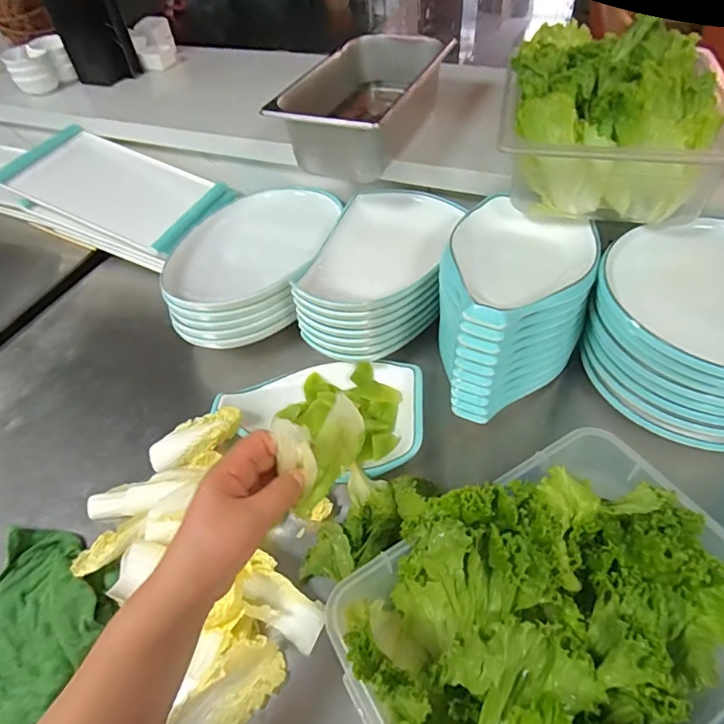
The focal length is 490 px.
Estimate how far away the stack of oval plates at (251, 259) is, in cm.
76.4
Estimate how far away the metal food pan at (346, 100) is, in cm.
75.8
